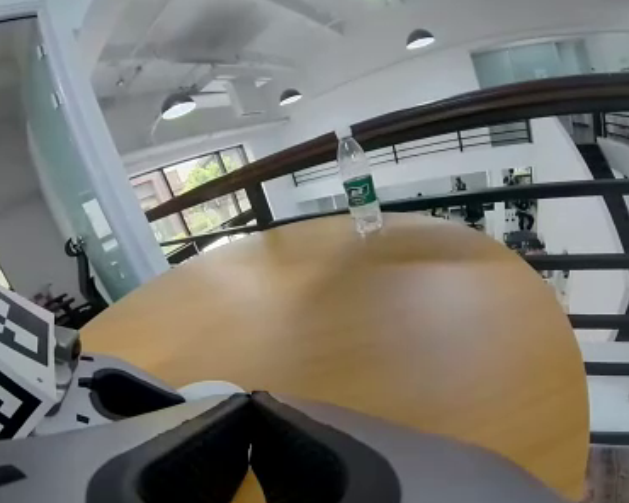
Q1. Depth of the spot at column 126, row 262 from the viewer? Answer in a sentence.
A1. The distance between the lens and the spot at column 126, row 262 is 1047 millimeters.

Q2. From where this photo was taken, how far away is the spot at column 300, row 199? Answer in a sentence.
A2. From the viewpoint of this photo, the spot at column 300, row 199 is 5575 millimeters away.

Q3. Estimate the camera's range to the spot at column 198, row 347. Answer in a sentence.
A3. From the lens, the spot at column 198, row 347 is about 331 millimeters away.

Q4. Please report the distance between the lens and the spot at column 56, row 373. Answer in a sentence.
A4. The estimated depth of the spot at column 56, row 373 from the camera is 109 millimeters.

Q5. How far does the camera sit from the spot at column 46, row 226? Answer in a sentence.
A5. From the lens, the spot at column 46, row 226 is about 2091 millimeters away.

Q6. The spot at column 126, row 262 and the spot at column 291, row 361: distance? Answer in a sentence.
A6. The vector from the spot at column 126, row 262 to the spot at column 291, row 361 has a length of 1186 millimeters.

